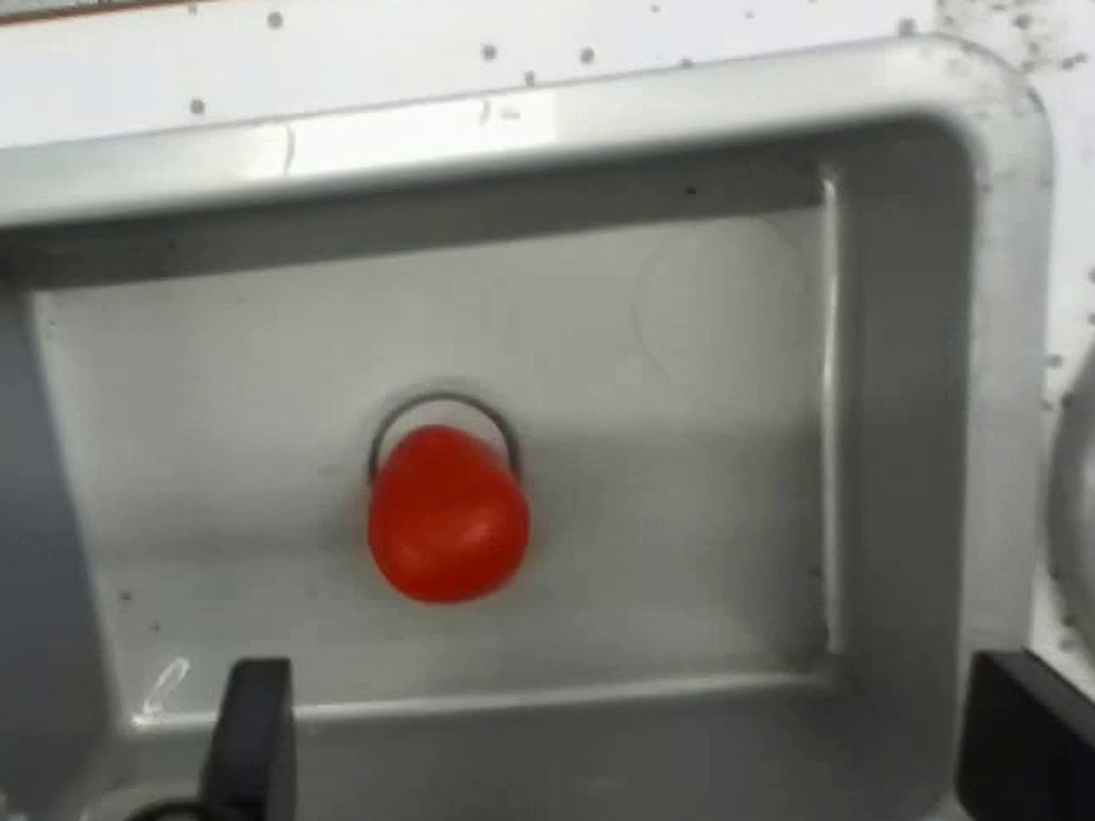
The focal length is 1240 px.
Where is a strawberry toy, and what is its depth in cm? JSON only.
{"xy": [448, 519], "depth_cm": 30.2}
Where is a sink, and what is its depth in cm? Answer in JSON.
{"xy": [680, 561], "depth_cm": 34.4}
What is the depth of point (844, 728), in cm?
32.3
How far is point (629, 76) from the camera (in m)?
0.239
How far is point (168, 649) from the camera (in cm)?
36.6
